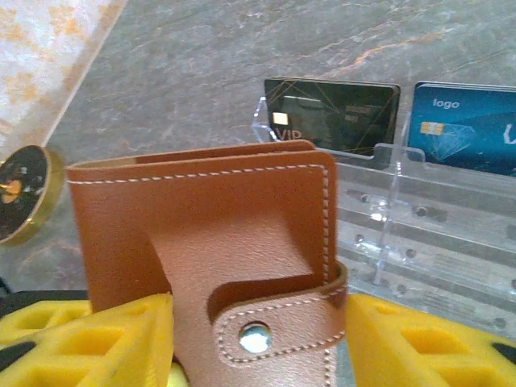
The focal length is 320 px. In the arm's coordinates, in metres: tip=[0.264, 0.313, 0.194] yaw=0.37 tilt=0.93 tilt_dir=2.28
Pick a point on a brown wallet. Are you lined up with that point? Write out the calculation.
Brown wallet: at (224, 227)
Going straight down, the gripper lands at: (262, 309)
Gap right in the image ≈ -0.003 m
Gap up in the image ≈ 0.020 m
Image right, in the arm's axes = (cos(yaw), sin(yaw)) = (cos(0.37), sin(0.37)) = (0.932, 0.362)
Image up, in the arm's axes = (-sin(yaw), cos(yaw)) = (-0.362, 0.932)
Move = gap right × image right + gap up × image up = -0.003 × (0.932, 0.362) + 0.020 × (-0.362, 0.932) = (-0.010, 0.018) m
New position = tip + move = (0.264, 0.313) + (-0.010, 0.018) = (0.254, 0.331) m
Length of the move = √((-0.010)² + 0.018²) = 0.021 m
Lined up (within 0.02 m)? 0.021 ≥ 0.02, so no
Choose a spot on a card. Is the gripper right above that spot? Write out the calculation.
Card: at (347, 117)
Going straight down, the gripper lands at: (262, 309)
Gap right in the image ≈ 0.023 m
Gap up in the image ≈ 0.114 m
Image right, in the arm's axes = (cos(yaw), sin(yaw)) = (cos(0.37), sin(0.37)) = (0.932, 0.362)
Image up, in the arm's axes = (-sin(yaw), cos(yaw)) = (-0.362, 0.932)
Move = gap right × image right + gap up × image up = 0.023 × (0.932, 0.362) + 0.114 × (-0.362, 0.932) = (-0.020, 0.115) m
New position = tip + move = (0.264, 0.313) + (-0.020, 0.115) = (0.244, 0.428) m
Length of the move = √((-0.020)² + 0.115²) = 0.117 m
Lined up (within 0.02 m)? 0.117 ≥ 0.02, so no
